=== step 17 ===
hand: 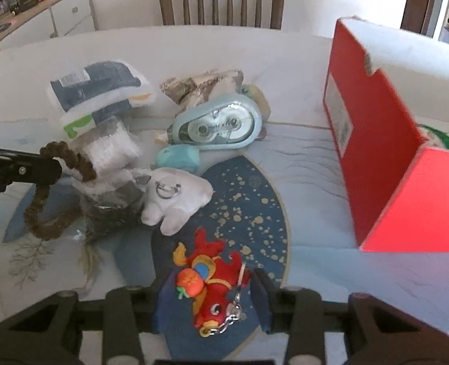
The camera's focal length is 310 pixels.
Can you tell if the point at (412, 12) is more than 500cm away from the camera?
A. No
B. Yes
A
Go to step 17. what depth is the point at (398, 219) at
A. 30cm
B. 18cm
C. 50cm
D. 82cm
B
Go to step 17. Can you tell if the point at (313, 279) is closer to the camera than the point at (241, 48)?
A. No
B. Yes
B
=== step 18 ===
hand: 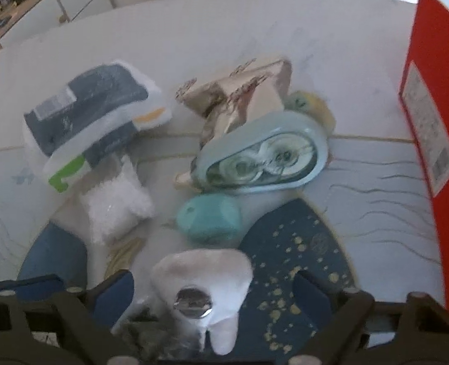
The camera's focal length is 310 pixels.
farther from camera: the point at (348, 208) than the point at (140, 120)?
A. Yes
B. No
B
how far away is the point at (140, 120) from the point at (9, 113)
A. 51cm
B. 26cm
B
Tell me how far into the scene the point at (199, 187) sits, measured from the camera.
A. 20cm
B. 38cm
A
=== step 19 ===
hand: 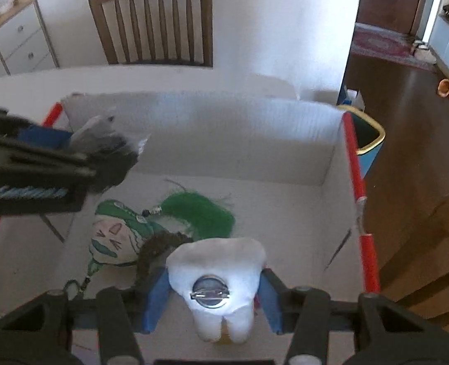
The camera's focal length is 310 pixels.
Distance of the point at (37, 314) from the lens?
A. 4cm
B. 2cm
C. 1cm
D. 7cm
D
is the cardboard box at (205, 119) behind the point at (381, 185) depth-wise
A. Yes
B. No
B
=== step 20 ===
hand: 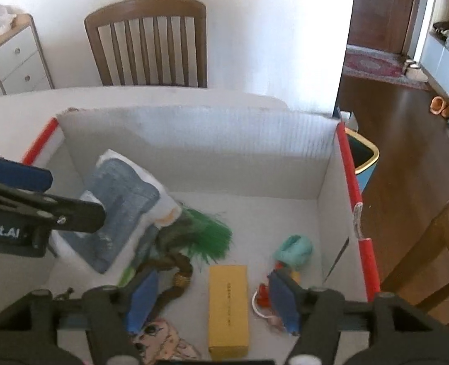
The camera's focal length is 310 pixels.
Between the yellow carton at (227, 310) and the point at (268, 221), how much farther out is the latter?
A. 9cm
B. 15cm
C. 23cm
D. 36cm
A
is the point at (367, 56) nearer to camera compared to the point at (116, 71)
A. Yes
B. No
B
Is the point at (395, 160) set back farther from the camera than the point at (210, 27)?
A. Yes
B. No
A
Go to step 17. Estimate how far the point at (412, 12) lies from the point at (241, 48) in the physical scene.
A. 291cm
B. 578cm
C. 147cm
A
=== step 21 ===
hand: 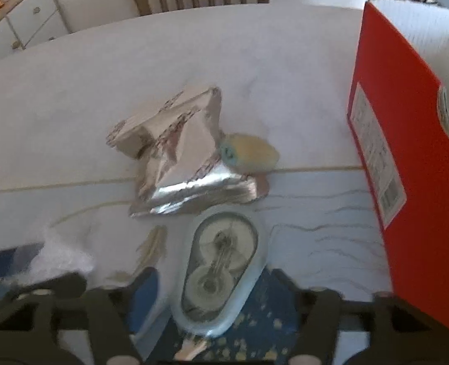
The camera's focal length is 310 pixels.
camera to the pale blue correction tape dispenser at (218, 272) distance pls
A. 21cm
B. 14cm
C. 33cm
B
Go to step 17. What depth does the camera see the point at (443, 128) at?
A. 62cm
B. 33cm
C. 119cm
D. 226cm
B
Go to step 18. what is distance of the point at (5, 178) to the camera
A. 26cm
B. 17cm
A
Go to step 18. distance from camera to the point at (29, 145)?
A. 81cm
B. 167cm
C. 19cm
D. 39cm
C
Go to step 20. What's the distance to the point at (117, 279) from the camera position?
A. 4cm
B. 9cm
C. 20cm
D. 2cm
C
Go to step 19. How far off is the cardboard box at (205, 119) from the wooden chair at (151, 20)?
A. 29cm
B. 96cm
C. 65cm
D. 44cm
B
